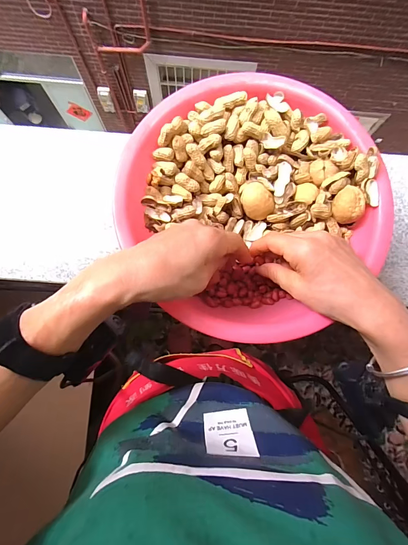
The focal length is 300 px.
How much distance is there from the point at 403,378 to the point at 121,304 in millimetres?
236

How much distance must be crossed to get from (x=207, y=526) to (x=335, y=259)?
20.4 cm

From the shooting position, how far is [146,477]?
0.649 ft

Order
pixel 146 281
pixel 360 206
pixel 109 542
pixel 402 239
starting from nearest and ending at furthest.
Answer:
1. pixel 109 542
2. pixel 146 281
3. pixel 360 206
4. pixel 402 239

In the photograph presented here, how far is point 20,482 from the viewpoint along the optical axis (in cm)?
68.6

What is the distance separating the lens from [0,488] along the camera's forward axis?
2.150ft

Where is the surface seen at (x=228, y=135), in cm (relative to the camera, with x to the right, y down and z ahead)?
(2.5, -14.2, 31.6)

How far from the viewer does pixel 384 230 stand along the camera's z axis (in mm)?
300

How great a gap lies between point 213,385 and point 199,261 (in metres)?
0.168

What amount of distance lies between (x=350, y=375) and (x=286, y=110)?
0.275 metres

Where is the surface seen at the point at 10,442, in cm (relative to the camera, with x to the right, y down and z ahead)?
(-44.3, 38.8, 69.6)

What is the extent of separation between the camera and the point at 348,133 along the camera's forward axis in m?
0.310

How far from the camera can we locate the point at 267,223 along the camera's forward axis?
34.2 centimetres

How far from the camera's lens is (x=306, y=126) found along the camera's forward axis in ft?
1.028

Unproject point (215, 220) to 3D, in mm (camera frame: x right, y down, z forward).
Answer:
(12, -59, 342)

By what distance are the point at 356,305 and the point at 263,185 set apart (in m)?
0.155

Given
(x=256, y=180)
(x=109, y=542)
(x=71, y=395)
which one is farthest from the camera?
(x=71, y=395)

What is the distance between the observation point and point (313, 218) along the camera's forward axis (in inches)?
12.40

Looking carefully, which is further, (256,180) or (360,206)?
(256,180)

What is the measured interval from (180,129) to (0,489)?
2.680ft

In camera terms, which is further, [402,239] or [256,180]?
[402,239]

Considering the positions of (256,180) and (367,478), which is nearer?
(256,180)

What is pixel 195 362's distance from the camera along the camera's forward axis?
1.442 ft
